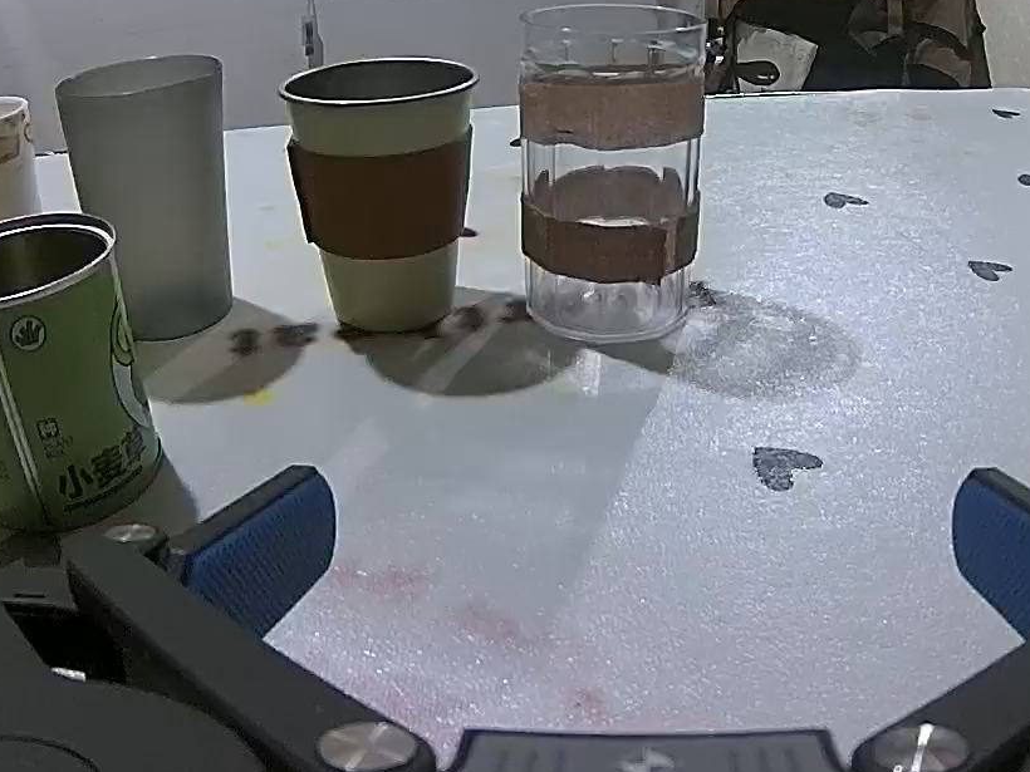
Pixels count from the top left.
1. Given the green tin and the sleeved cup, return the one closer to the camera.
The green tin.
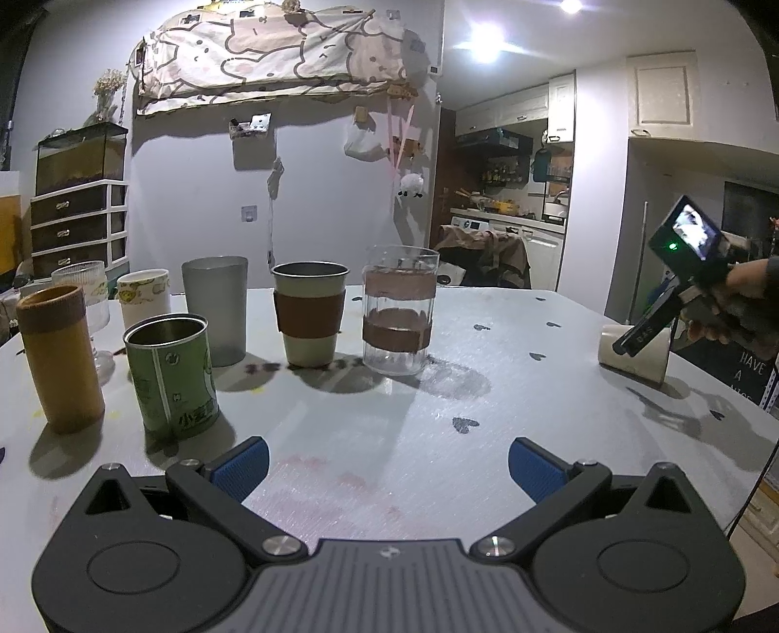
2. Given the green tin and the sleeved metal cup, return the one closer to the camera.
The green tin.
